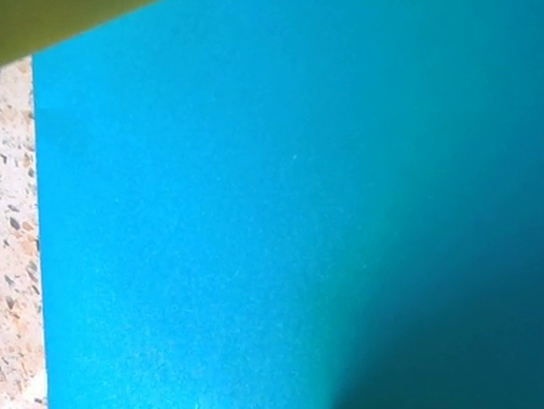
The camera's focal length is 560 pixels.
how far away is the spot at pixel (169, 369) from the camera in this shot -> 105 mm
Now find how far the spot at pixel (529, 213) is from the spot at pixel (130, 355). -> 79 mm
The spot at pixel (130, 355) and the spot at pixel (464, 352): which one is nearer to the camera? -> the spot at pixel (464, 352)
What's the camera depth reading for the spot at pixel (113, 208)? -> 101 mm
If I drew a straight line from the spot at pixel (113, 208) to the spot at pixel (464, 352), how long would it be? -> 64 mm
